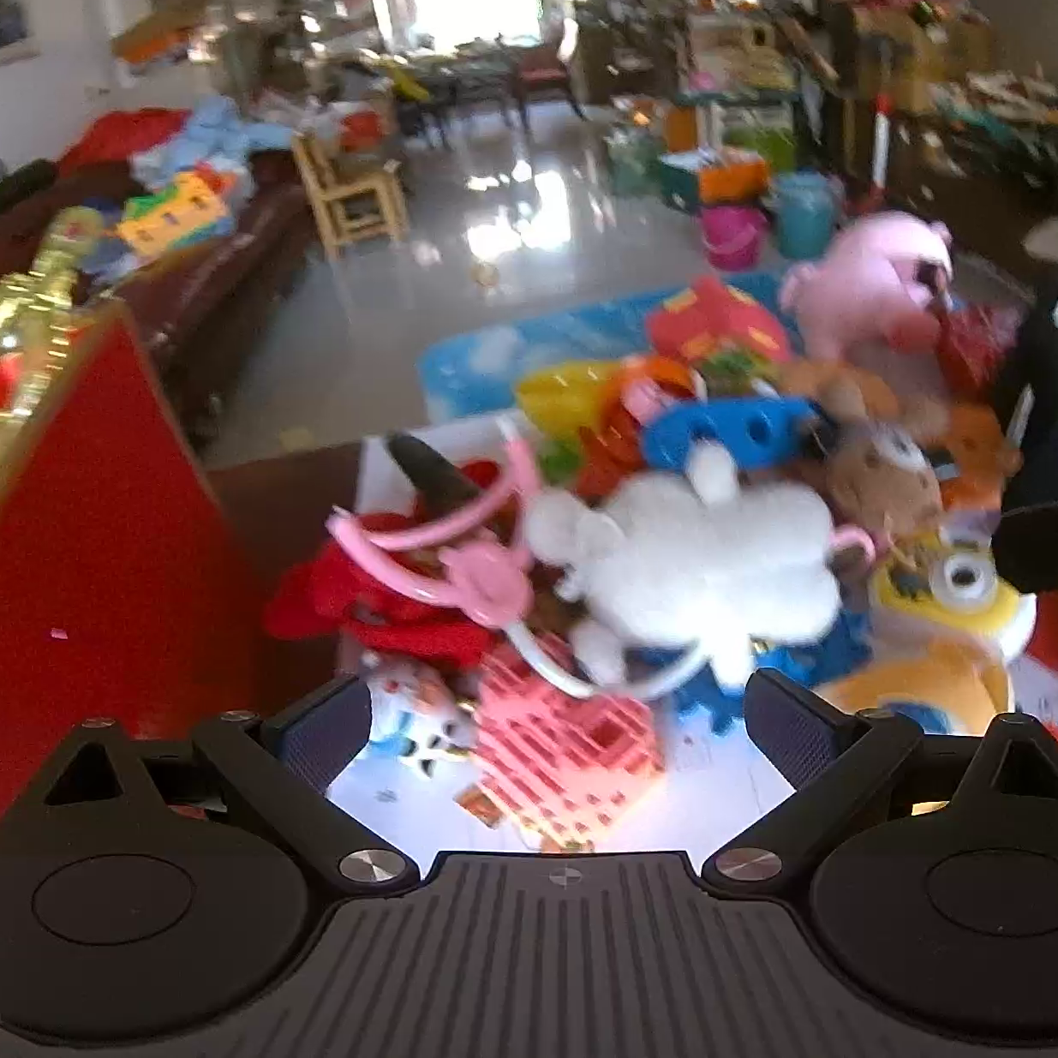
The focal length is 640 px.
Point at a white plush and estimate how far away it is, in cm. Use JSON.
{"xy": [717, 568], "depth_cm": 28.0}
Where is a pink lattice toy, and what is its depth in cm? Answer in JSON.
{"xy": [565, 766], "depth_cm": 24.4}
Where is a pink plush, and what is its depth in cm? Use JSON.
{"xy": [860, 294], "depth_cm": 41.6}
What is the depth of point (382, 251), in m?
2.444
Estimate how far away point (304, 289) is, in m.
2.239
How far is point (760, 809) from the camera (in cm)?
26.6
